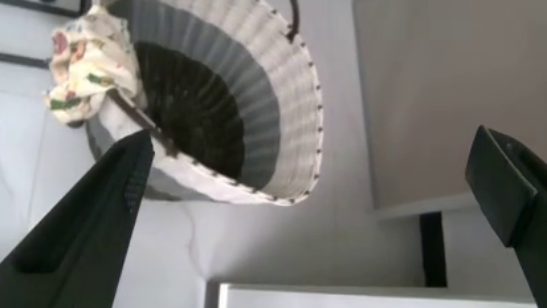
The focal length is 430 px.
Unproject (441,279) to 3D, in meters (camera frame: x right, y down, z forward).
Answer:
(0.557, 0.414, 1.406)

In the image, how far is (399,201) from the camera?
1.34 m

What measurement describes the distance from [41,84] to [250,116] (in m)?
0.49

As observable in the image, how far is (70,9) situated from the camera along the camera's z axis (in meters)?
1.05

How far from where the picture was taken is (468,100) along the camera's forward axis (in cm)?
120.2

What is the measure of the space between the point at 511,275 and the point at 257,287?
75.0 cm

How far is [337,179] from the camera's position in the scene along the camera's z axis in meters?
1.36

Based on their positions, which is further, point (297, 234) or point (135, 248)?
point (297, 234)

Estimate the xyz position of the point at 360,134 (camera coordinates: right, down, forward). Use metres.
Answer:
(0.298, -0.067, 1.465)

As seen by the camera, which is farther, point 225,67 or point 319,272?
point 319,272

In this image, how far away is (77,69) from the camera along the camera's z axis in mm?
560

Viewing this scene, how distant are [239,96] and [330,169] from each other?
0.48 metres

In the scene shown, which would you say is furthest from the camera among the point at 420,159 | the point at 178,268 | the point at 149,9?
the point at 420,159

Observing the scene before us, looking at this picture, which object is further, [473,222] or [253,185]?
[473,222]

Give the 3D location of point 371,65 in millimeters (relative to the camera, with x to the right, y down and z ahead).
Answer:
(345, -313, 1506)

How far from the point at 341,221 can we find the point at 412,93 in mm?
464

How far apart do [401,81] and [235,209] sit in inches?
27.31

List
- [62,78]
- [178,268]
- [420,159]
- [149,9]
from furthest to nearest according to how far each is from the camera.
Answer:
1. [420,159]
2. [178,268]
3. [149,9]
4. [62,78]

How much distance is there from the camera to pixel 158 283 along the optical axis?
102.2 centimetres

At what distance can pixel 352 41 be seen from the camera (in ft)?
5.10

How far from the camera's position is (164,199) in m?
1.03

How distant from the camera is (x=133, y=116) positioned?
1.954 ft

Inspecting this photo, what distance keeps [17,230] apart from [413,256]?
1177 millimetres
